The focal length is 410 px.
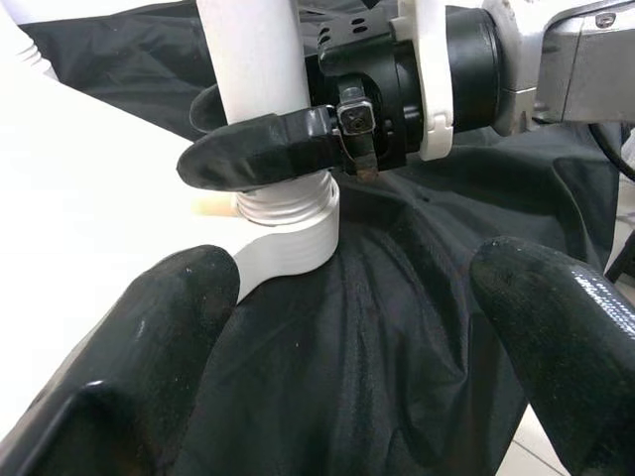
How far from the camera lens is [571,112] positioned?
14.7cm

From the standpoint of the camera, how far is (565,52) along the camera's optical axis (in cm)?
13.4

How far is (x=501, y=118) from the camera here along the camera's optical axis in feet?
0.500

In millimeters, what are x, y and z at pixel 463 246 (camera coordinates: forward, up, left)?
(217, -5, -77)

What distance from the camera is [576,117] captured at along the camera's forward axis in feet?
0.484

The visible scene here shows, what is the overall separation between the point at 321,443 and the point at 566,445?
0.111 meters

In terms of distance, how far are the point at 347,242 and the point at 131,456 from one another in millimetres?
179

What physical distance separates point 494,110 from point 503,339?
0.097 meters

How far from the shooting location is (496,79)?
143 millimetres

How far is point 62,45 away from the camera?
38.0cm

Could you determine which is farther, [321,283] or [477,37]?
[321,283]

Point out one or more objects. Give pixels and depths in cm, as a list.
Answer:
- threaded collar [289, 213]: 18.7 cm

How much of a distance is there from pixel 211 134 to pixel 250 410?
0.114m

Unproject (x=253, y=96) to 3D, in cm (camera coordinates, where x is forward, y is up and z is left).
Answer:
(15.0, 5.3, 2.5)

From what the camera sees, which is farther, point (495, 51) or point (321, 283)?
point (321, 283)

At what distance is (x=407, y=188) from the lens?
254mm

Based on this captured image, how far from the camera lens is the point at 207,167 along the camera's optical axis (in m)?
0.152

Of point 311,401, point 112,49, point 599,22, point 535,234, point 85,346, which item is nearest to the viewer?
point 85,346
